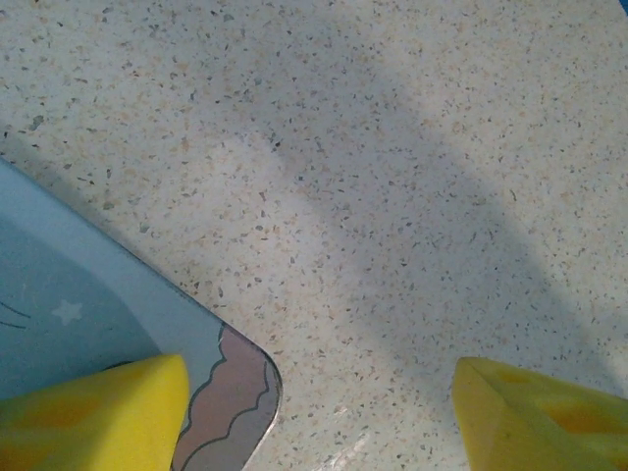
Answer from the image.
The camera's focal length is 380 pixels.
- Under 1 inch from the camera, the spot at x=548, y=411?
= No.
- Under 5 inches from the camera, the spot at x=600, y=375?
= No.
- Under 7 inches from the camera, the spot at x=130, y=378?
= Yes.
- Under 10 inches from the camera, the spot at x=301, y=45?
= Yes.
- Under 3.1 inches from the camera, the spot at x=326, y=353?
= No.
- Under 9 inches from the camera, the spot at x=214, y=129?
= Yes.
